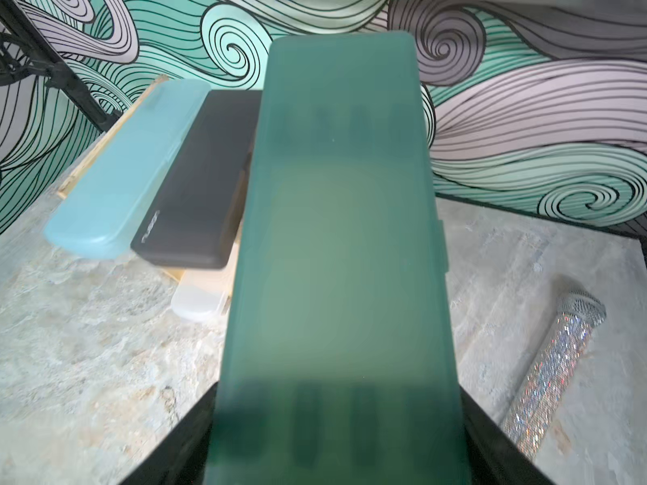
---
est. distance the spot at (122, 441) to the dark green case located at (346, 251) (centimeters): 44.2
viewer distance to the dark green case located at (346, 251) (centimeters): 9.9
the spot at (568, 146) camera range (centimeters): 40.1
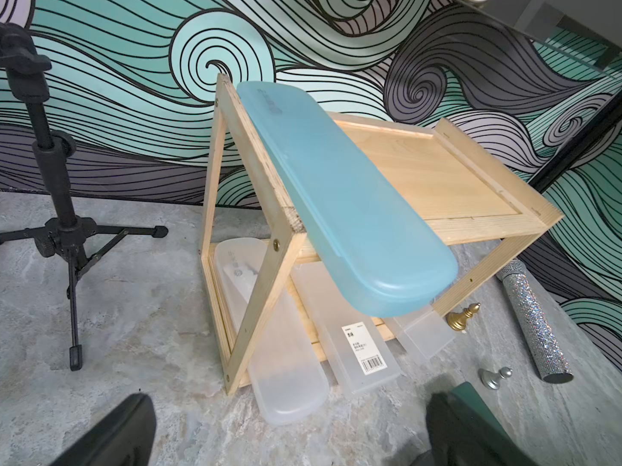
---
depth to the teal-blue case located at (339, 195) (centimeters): 18.7
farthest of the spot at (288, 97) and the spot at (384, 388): spot at (384, 388)
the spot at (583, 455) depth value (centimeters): 41.1
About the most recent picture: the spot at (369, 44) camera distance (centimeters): 41.7
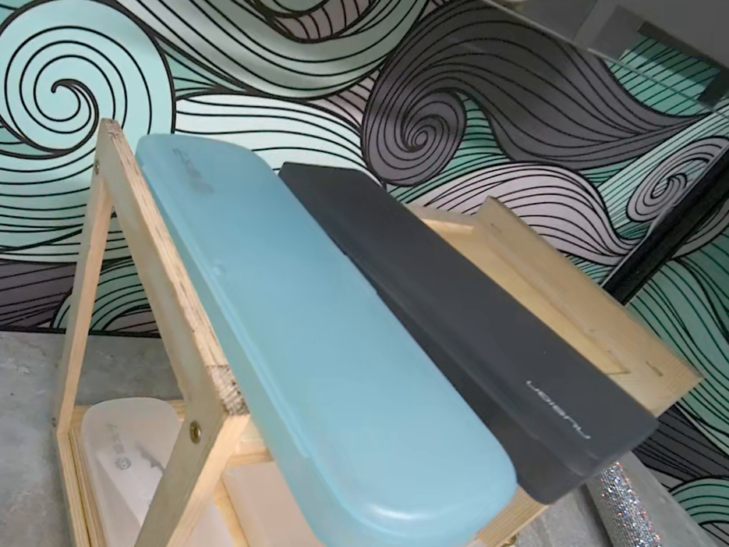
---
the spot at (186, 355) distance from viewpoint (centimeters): 16.3
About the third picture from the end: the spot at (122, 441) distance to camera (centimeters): 35.9
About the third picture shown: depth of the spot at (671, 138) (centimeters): 74.9
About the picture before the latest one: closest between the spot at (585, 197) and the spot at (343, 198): spot at (343, 198)
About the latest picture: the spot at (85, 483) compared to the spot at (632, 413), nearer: spot at (632, 413)
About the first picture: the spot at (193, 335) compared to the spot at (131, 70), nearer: spot at (193, 335)
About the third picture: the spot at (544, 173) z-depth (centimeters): 67.9
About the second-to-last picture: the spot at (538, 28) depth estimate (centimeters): 29.8
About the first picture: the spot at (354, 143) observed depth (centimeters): 11.3
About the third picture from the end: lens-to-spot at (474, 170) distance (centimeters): 48.2
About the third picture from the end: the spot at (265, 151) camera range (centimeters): 11.5
